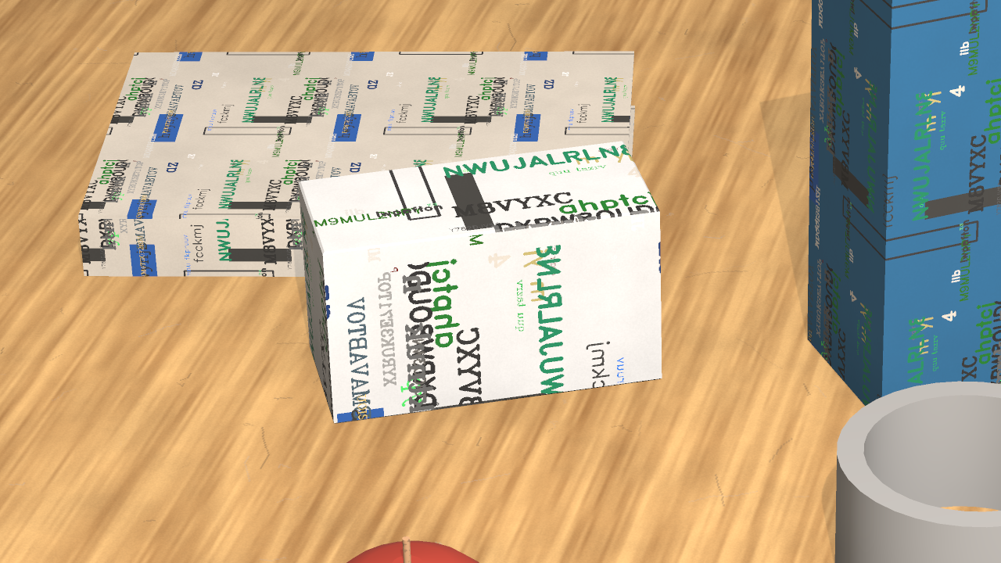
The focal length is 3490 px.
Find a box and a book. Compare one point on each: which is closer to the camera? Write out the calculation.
Box: pixel (482, 281), depth ≈ 132.7 cm
Book: pixel (313, 116), depth ≈ 151.1 cm
Comparison: 132.7 < 151.1
Closer: box
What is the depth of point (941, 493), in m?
1.28
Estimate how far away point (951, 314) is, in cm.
131.7
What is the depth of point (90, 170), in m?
1.53
